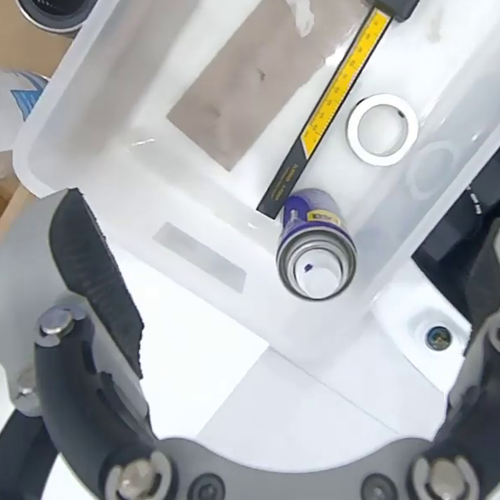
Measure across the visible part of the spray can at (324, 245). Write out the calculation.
Physical size ≈ 4.0 cm
Endpoints: (278, 245), (354, 245)
Size in pixels = 354 - 278 = 76 px
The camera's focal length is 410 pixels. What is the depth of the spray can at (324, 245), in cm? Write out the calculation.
Distance = focal length × physical size / size in pixels = 410 × 4.0 / 76 = 21.6 cm
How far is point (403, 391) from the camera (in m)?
1.150
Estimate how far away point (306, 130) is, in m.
0.286
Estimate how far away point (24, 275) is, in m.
0.092
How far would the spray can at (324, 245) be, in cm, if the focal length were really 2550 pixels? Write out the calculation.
Distance = focal length × physical size / size in pixels = 2550 × 4.0 / 76 = 134.2 cm
